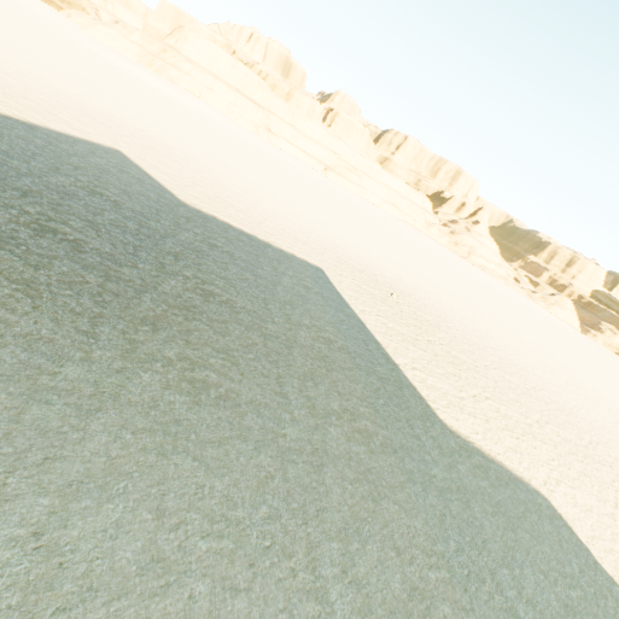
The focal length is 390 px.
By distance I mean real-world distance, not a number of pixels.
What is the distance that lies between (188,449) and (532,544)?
7.47 metres

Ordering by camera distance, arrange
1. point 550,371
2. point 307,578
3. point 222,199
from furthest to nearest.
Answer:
point 550,371 → point 222,199 → point 307,578

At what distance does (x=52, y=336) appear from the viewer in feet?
19.8

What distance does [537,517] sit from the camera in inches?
357

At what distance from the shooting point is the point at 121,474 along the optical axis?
4.70m

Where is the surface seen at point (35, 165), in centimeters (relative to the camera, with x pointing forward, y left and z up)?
(1109, 781, 410)

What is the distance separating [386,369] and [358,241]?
2075cm

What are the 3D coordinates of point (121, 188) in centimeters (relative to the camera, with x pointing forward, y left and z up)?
(1314, 636, 408)

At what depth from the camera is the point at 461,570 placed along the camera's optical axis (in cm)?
631

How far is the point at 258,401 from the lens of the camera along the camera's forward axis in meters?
7.31

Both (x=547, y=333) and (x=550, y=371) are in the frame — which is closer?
(x=550, y=371)

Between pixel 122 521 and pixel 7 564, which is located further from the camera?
pixel 122 521

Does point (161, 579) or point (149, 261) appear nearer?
point (161, 579)

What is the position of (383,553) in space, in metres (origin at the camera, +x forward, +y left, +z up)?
(5.76, -1.11, -3.69)

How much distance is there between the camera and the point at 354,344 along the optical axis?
1222cm

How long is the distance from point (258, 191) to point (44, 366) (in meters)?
23.1

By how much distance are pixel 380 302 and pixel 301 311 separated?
23.9ft

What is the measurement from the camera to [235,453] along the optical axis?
5.94 metres

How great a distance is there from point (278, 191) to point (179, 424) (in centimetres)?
2805

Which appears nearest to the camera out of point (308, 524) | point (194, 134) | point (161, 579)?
point (161, 579)

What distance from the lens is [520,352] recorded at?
26929 mm

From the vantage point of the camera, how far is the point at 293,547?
5.08 m

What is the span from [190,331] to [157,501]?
3.98 meters
